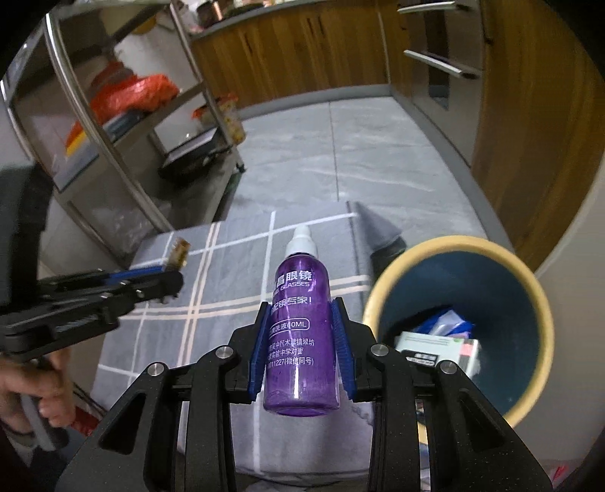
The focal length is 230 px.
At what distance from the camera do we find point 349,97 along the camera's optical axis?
1.317 m

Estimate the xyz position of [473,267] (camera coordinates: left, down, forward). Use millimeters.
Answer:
(-241, 25, 265)

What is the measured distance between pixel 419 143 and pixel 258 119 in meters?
1.107

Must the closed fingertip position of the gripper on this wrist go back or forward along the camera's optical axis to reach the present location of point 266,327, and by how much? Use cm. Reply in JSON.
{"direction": "back", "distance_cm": 3.0}

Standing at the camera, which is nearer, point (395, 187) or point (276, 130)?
point (395, 187)

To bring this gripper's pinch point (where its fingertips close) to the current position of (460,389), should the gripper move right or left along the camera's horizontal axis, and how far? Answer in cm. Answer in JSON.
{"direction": "right", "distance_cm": 4.9}

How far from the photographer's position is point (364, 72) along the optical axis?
1.147 metres

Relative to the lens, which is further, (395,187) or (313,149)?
(313,149)

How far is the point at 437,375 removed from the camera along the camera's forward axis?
6.1 centimetres

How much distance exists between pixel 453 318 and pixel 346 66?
152.0cm

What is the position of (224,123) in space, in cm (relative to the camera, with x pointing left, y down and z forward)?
(32.6, -51.3, 81.0)

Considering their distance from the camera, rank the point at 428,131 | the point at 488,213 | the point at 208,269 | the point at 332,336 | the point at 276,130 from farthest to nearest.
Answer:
the point at 276,130 > the point at 428,131 > the point at 488,213 > the point at 208,269 > the point at 332,336

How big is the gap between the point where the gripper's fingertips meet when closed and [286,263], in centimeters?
3.1

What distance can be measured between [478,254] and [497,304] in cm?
9.7

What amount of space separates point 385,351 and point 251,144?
4.269 ft

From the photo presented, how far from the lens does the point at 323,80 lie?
4.026ft

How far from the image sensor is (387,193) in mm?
709

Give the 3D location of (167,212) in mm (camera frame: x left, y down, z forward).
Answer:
(503, -137, 744)

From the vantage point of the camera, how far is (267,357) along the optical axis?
9.3 cm

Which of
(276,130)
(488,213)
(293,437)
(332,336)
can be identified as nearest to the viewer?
(332,336)

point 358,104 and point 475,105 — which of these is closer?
point 475,105

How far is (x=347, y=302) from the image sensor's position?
28.2cm

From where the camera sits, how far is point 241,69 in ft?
3.811

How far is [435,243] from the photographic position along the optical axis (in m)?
0.265

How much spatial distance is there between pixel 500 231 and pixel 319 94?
1392 mm

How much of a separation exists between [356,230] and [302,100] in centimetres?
142.3

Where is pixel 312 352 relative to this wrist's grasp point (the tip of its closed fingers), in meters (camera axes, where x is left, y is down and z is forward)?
(-0.002, 0.005, -0.042)
